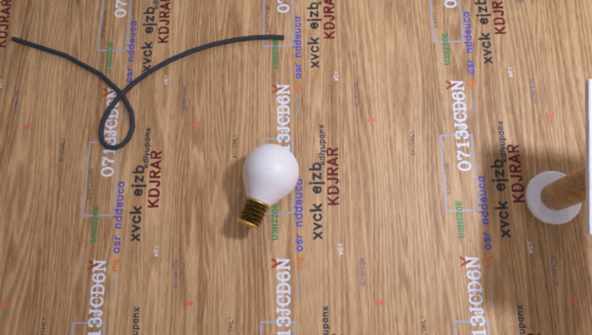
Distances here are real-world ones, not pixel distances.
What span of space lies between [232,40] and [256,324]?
0.32 m

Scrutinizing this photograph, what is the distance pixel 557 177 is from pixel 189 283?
1.333 ft

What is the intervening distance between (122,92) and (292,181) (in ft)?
0.76

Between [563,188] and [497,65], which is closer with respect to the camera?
[563,188]

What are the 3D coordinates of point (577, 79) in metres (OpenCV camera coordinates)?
(0.317, -0.100, 0.588)

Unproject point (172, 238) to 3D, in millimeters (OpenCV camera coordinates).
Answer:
(-133, 77, 564)

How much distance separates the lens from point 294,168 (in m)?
0.53

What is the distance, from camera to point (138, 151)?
23.21 inches

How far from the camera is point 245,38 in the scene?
611 mm

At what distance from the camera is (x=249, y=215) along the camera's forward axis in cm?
52.8

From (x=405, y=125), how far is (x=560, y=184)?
167 mm

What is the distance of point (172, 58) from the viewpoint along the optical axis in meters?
0.61

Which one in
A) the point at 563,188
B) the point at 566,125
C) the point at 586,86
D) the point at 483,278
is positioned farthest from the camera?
the point at 566,125

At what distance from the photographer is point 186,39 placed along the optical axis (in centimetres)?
62.0

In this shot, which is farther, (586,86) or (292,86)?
(292,86)

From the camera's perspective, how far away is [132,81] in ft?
1.98

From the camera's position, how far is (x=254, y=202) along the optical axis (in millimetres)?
532
